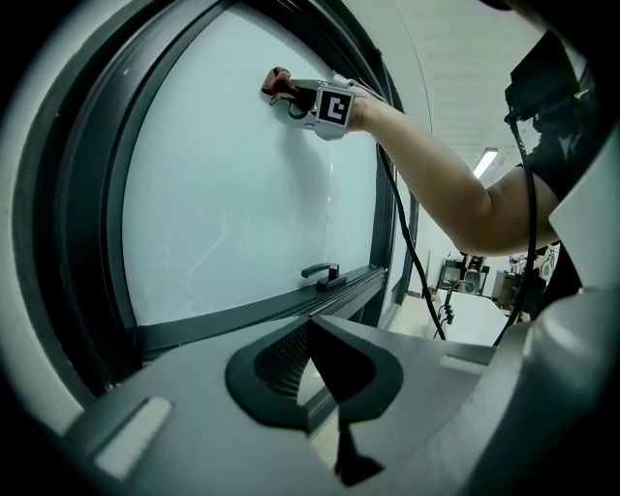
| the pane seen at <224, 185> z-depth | 0.198 metres |
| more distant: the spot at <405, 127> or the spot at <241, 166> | the spot at <241, 166> |
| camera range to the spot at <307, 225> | 0.345 metres |
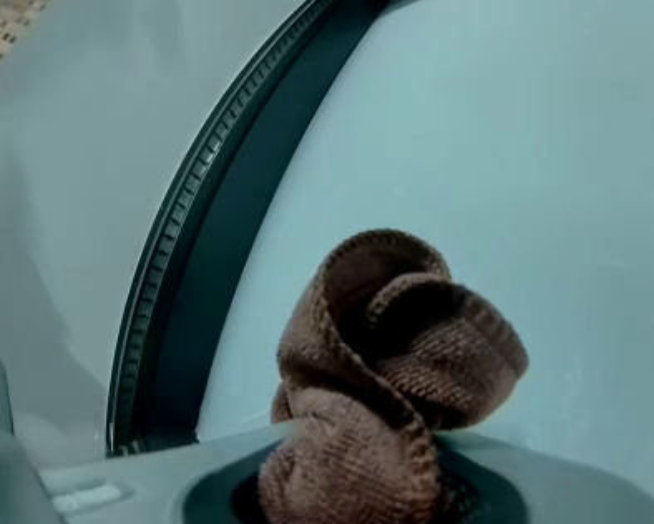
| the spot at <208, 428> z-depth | 0.218 metres |
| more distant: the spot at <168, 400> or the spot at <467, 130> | the spot at <168, 400> |
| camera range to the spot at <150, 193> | 0.274 metres |
